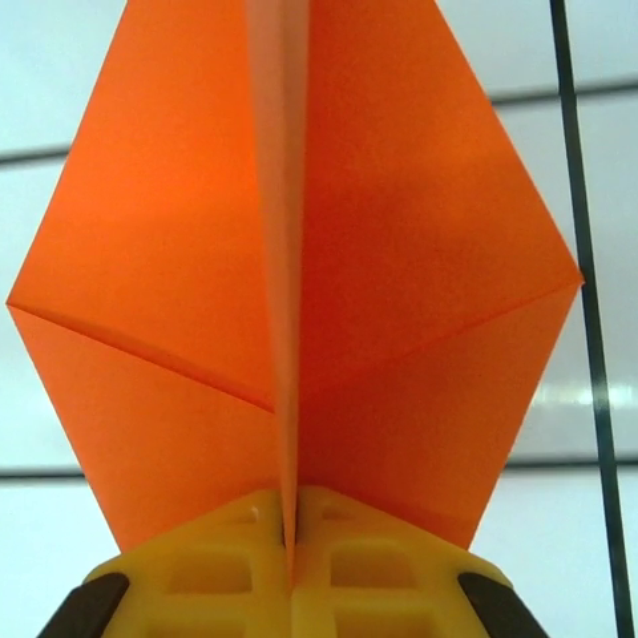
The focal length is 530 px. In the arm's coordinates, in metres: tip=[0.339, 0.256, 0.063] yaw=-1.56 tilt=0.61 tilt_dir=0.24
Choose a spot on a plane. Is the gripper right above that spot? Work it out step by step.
Plane: at (386, 266)
Where the gripper would land: (319, 473)
Offset right in the picture ≈ 0.018 m
Offset up in the picture ≈ 0.041 m
Picture right, in the arm's axes = (cos(yaw), sin(yaw)) = (cos(-1.56), sin(-1.56)) = (0.011, -1.000)
Picture up, in the arm's axes = (-sin(yaw), cos(yaw)) = (1.000, 0.011)
Move = offset right × picture right + offset up × picture up = 0.018 × (0.011, -1.000) + 0.041 × (1.000, 0.011) = (0.041, -0.018) m
New position = tip + move = (0.339, 0.256) + (0.041, -0.018) = (0.380, 0.238) m
Distance to move = √(0.041² + (-0.018)²) = 0.045 m
Lined up (within 0.02 m)? 0.045 ≥ 0.02, so no
